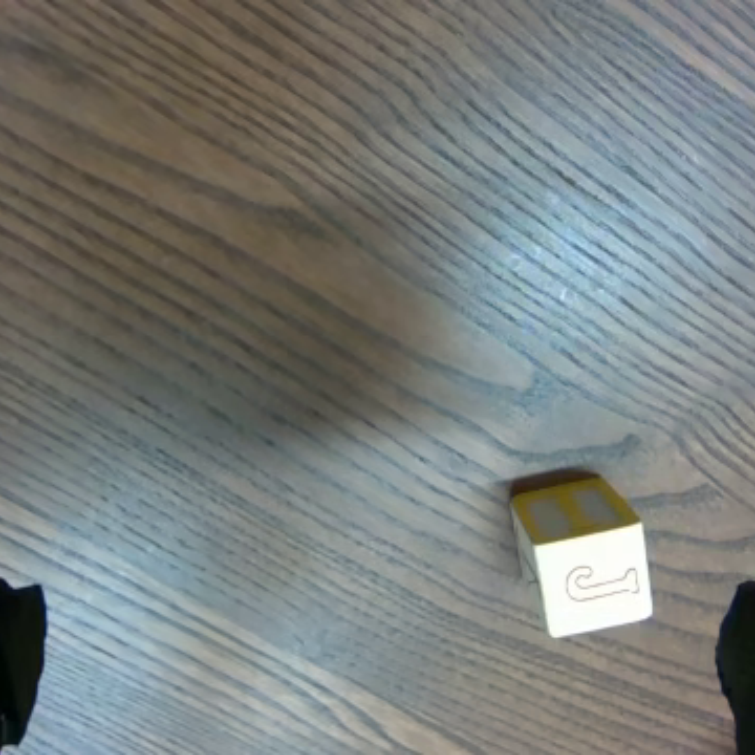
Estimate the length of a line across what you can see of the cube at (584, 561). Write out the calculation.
Actual span ≈ 4.1 cm
Edges: (568, 483), (599, 628)
Span in the image = sqrt((599 - 568)^2 + (628 - 483)^2) = 148 px
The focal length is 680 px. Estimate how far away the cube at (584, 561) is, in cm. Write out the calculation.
Distance = focal length * actual span / span in the image = 680 * 4.1 / 148 = 18.8 cm
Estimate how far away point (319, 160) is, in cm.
18.1
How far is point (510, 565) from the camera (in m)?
0.22
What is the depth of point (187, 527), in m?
0.21
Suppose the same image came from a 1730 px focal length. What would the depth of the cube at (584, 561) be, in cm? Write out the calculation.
Distance = focal length * actual span / span in the image = 1730 * 4.1 / 148 = 47.9 cm
